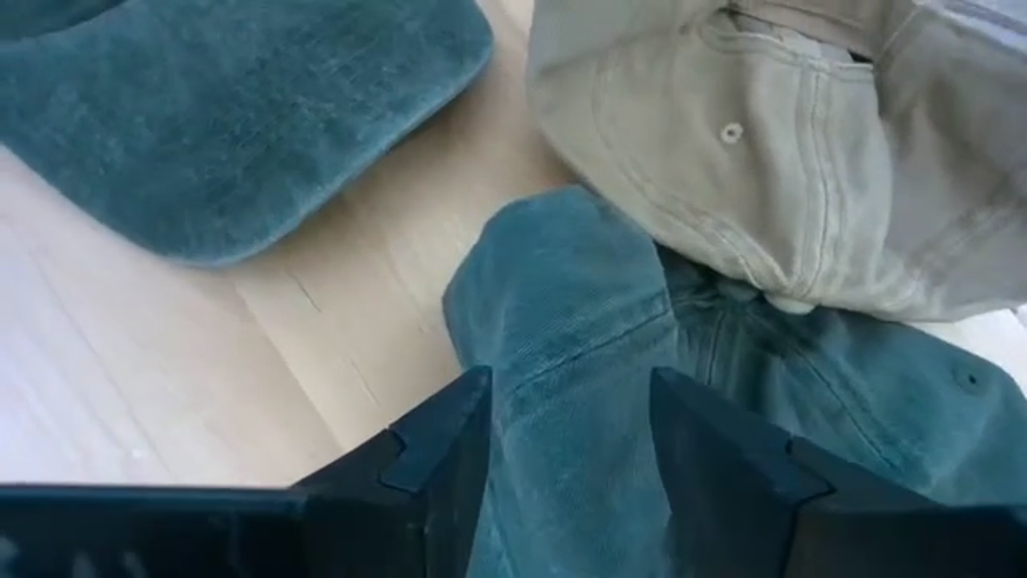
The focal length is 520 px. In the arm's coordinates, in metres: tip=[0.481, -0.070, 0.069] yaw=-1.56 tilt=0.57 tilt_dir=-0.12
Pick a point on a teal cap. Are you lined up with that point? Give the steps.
Teal cap: at (565, 337)
Going straight down, the gripper lands at: (554, 388)
Offset right in the picture ≈ 0.002 m
Offset up in the picture ≈ 0.012 m
Picture right, in the arm's axes = (cos(yaw), sin(yaw)) = (cos(-1.56), sin(-1.56)) = (0.011, -1.000)
Picture up, in the arm's axes = (-sin(yaw), cos(yaw)) = (1.000, 0.011)
Move = offset right × picture right + offset up × picture up = 0.002 × (0.011, -1.000) + 0.012 × (1.000, 0.011) = (0.012, -0.002) m
New position = tip + move = (0.481, -0.070) + (0.012, -0.002) = (0.493, -0.072) m
Length of the move = √(0.012² + (-0.002)²) = 0.012 m
Lined up (within 0.02 m)? 0.012 < 0.02, so yes
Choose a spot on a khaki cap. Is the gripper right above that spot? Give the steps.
Khaki cap: at (771, 145)
Going straight down, the gripper lands at: (554, 388)
Offset right in the picture ≈ 0.085 m
Offset up in the picture ≈ 0.086 m
Picture right, in the arm's axes = (cos(yaw), sin(yaw)) = (cos(-1.56), sin(-1.56)) = (0.011, -1.000)
Picture up, in the arm's axes = (-sin(yaw), cos(yaw)) = (1.000, 0.011)
Move = offset right × picture right + offset up × picture up = 0.085 × (0.011, -1.000) + 0.086 × (1.000, 0.011) = (0.087, -0.084) m
New position = tip + move = (0.481, -0.070) + (0.087, -0.084) = (0.568, -0.154) m
Length of the move = √(0.087² + (-0.084)²) = 0.121 m
Lined up (within 0.02 m)? 0.121 ≥ 0.02, so no
